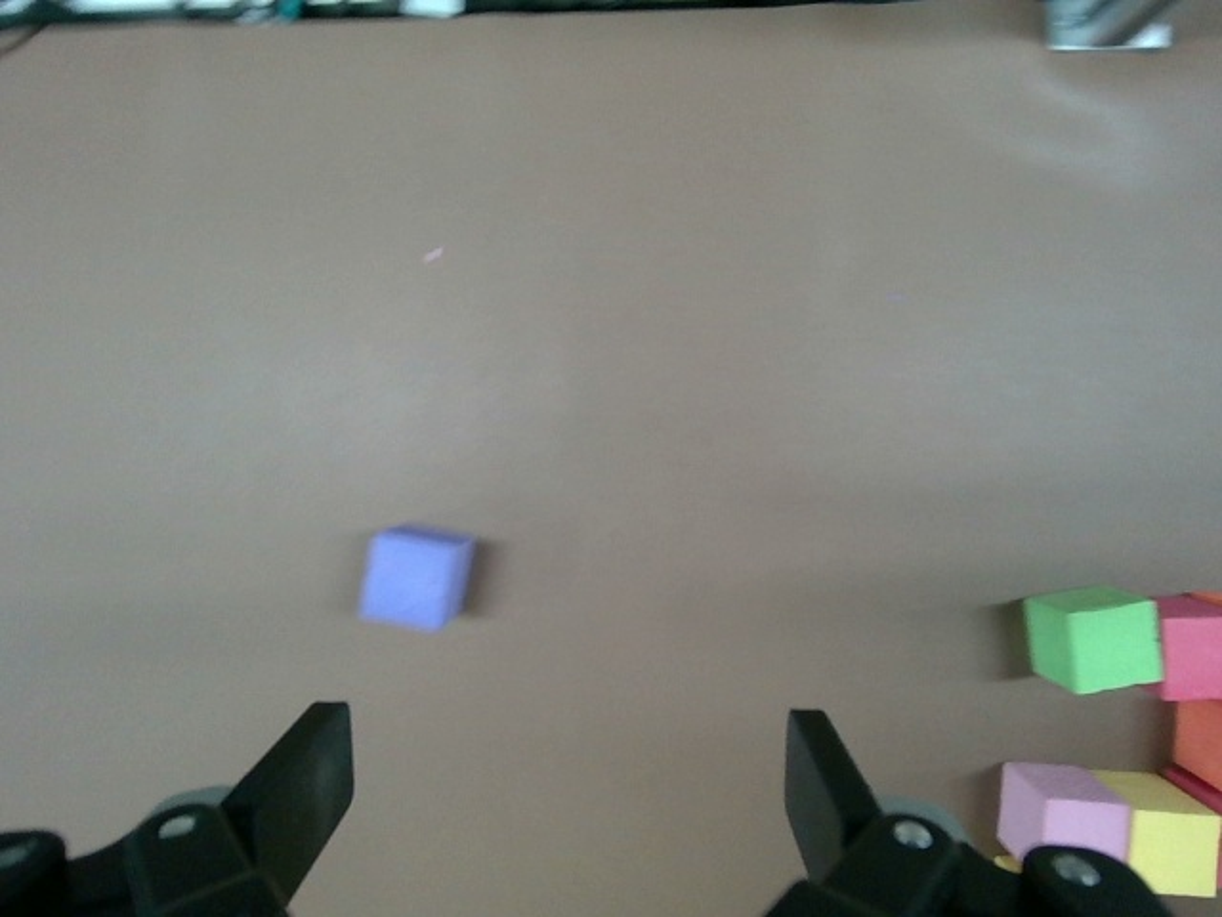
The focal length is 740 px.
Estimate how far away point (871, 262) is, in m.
0.566
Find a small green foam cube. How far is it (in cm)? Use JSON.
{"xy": [1093, 639], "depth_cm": 51.2}
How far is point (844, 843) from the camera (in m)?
0.113
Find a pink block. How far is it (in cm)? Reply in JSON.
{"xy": [1054, 803], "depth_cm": 52.0}
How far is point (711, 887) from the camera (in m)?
0.586
